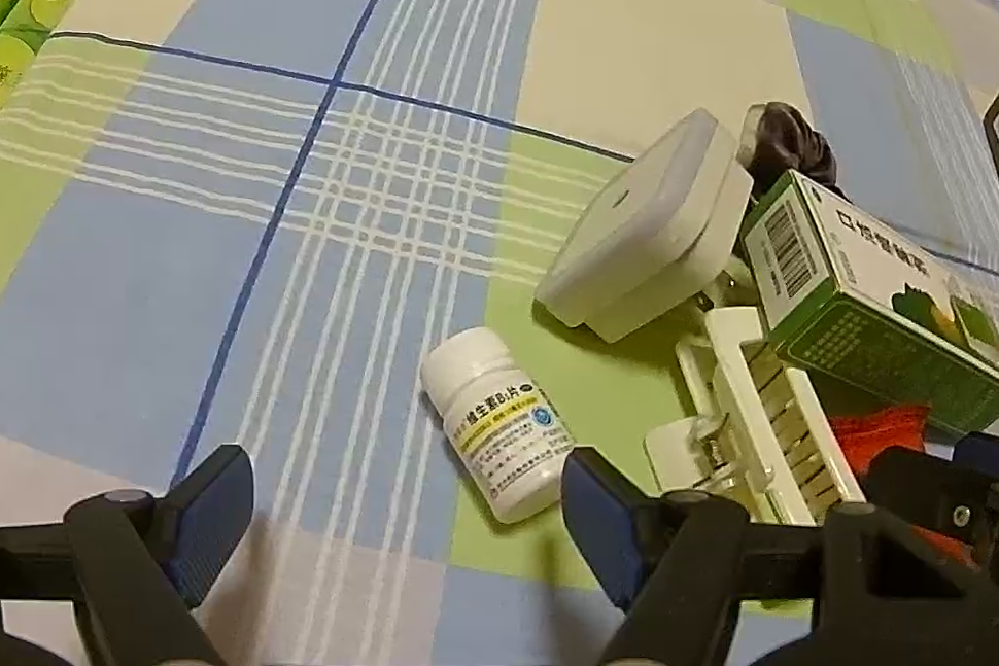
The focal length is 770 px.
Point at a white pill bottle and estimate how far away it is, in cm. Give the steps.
Location: (497, 433)
Edges: (453, 450), (545, 395)
Size in the image = √((545 − 453)² + (450 − 395)²) = 107 px
Actual size ≈ 2.7 cm
Distance from the camera = focal length × actual size ÷ size in the image = 770 × 2.7 ÷ 107 = 19.4 cm
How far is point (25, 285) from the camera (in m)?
0.220
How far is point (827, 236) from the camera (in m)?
0.202
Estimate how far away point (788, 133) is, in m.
0.254
